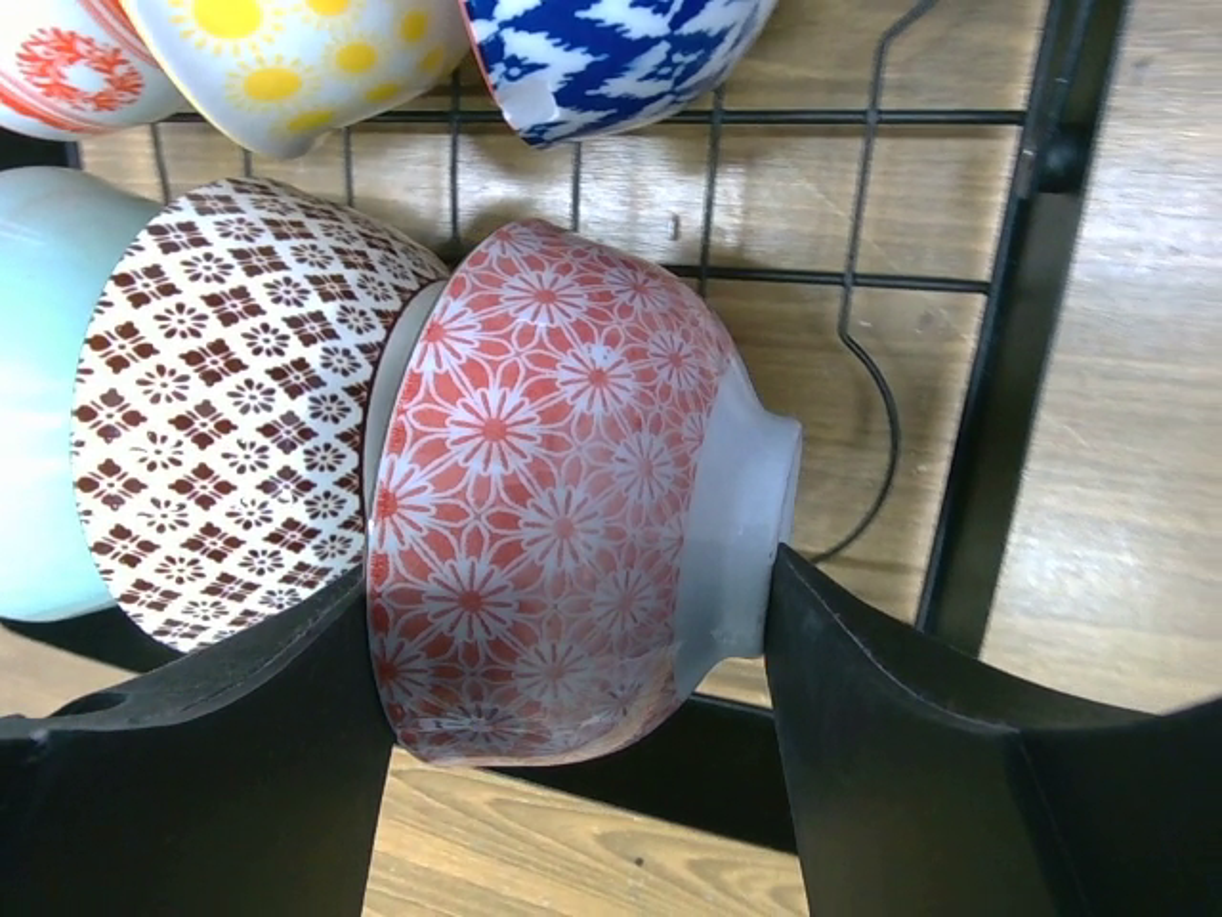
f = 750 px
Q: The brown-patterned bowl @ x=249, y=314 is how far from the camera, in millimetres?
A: approx. 139 millimetres
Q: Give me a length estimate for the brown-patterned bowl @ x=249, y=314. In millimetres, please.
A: approx. 102 millimetres
